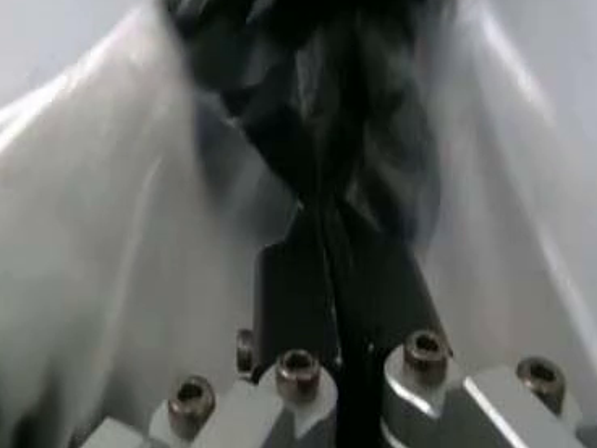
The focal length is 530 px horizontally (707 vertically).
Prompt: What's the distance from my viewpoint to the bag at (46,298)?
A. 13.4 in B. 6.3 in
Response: B. 6.3 in

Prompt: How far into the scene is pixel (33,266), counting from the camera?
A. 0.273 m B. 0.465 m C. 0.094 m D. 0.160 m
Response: D. 0.160 m

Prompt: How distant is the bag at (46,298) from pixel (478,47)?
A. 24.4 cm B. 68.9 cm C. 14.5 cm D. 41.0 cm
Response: C. 14.5 cm

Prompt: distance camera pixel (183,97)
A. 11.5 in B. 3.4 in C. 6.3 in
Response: C. 6.3 in

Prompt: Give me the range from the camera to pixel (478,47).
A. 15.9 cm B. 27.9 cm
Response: A. 15.9 cm

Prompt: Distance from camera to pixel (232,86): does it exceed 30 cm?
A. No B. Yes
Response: A. No

